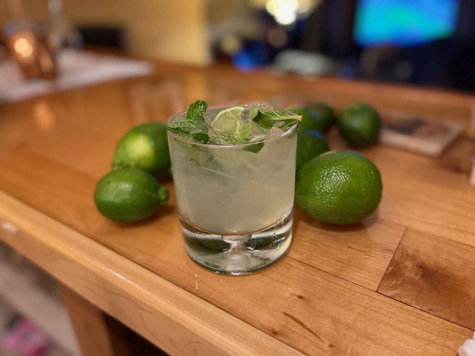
Q: how far is the cocktail drink at (234, 184) from the green mint garnish at (274, 119) in real life
a: 0.050 metres b: 0.109 metres
A: a: 0.050 metres
Q: Determine whether the thick glass base is positioned at a distance of less than 0.2 metres from the camera.
a: No b: Yes
A: a: No
Q: Depth to the surface at (114, 252), please.
a: 0.541 metres b: 0.364 metres c: 0.806 metres
A: b: 0.364 metres
